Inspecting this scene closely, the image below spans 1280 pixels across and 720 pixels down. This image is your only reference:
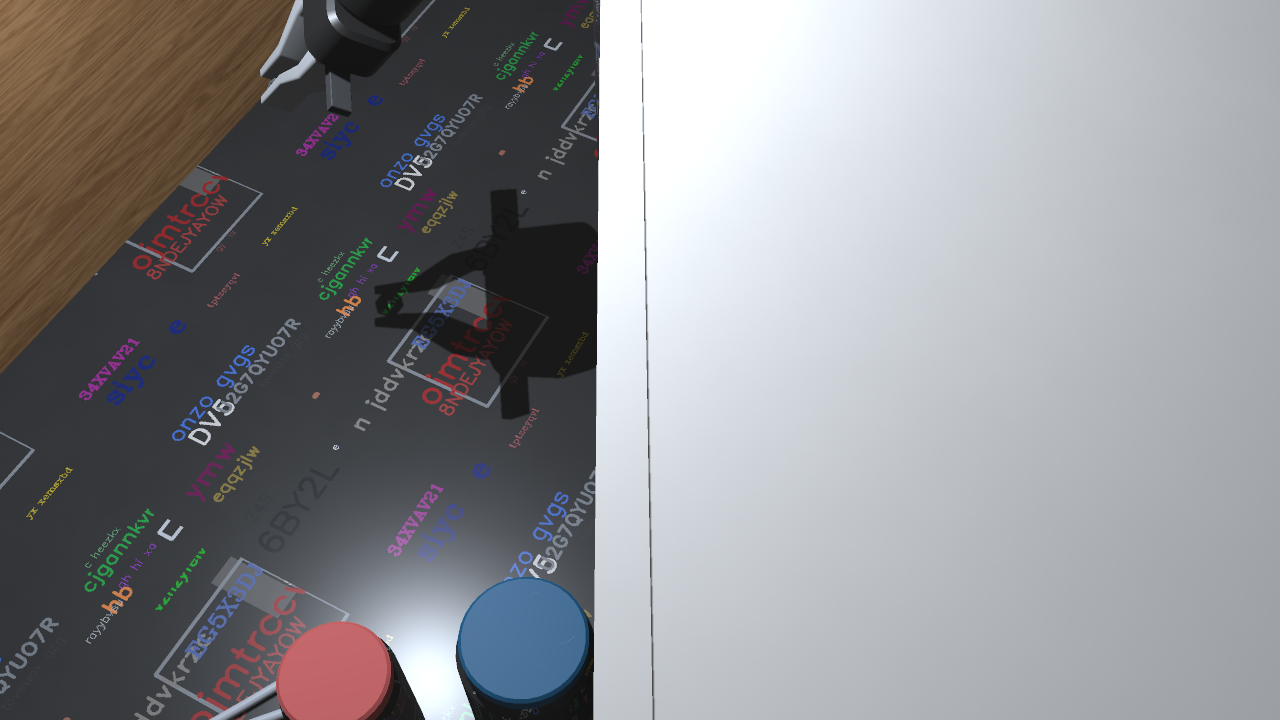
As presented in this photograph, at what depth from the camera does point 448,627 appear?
2.742ft

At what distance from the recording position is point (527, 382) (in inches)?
37.18

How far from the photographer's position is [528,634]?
0.710m

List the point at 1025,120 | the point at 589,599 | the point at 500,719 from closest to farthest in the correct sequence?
the point at 1025,120 → the point at 500,719 → the point at 589,599

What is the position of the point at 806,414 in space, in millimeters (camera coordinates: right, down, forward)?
(51, 17, 371)

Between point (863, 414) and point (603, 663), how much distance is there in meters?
0.111

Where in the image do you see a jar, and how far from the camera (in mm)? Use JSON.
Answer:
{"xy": [527, 653], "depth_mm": 704}

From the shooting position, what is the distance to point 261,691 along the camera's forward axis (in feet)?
2.636

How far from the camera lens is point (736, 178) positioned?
1.388ft

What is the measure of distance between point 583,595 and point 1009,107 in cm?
51.2

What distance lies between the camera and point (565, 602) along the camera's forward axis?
72.1cm

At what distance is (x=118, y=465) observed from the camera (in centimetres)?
90.1

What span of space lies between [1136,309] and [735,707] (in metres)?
0.189

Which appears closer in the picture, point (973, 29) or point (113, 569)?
point (973, 29)

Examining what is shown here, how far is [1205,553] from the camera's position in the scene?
1.140 feet

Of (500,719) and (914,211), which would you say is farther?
(500,719)

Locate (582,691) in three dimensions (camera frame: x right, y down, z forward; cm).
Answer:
(-3.4, 19.7, 71.9)

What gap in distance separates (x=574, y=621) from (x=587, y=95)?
22.20 inches
